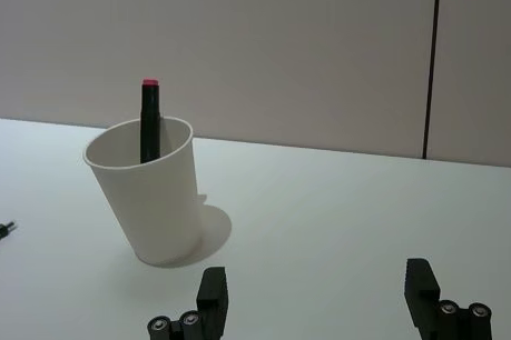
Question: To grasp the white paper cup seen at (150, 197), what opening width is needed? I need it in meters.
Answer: ~0.072 meters

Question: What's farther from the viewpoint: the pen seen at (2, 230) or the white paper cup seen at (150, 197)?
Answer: the pen

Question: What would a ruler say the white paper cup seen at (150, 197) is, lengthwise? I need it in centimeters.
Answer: ~13.0 centimeters

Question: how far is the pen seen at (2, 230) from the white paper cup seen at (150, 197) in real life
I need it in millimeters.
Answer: ~213 millimeters

